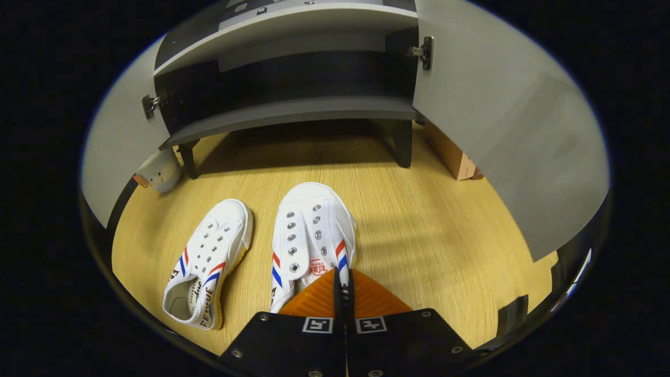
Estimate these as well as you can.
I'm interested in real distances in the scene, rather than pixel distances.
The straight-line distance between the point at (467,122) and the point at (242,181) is 0.33 m.
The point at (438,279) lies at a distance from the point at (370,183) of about 0.18 m.
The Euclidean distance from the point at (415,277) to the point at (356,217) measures 0.11 m.
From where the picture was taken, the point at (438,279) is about 0.15 m away.
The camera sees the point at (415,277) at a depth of 0.15 m.
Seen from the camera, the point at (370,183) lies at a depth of 0.26 m.
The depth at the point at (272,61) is 0.33 m.
